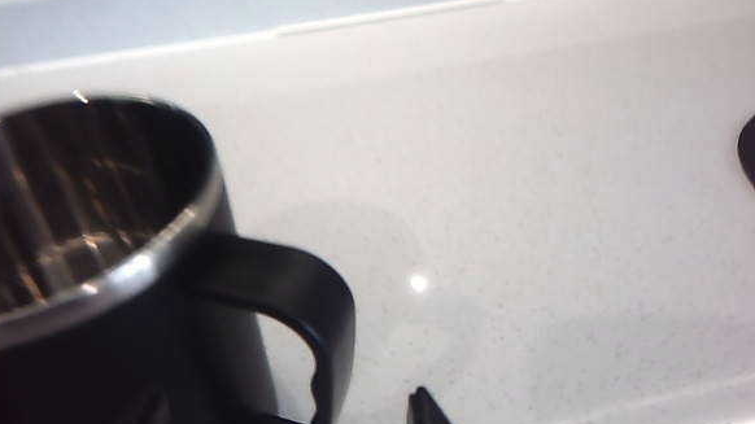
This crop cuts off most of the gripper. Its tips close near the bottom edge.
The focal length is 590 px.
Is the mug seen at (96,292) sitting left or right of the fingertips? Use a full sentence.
To bring the tool in line with the mug seen at (96,292), nudge it left.
